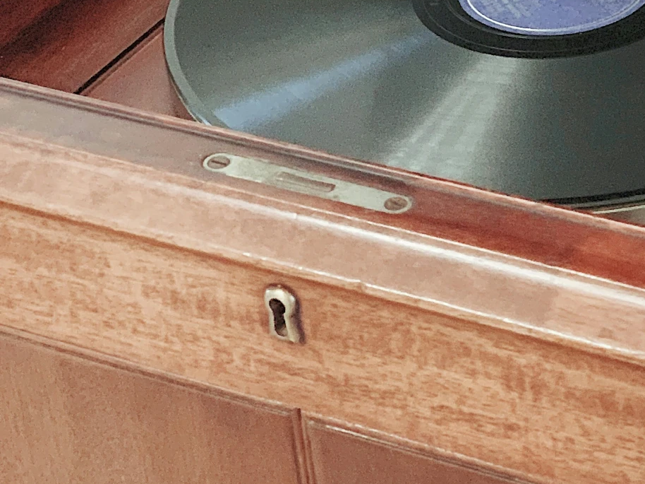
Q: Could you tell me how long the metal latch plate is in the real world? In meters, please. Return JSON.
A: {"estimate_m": 0.075}
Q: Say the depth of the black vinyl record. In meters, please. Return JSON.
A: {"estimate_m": 1.122}
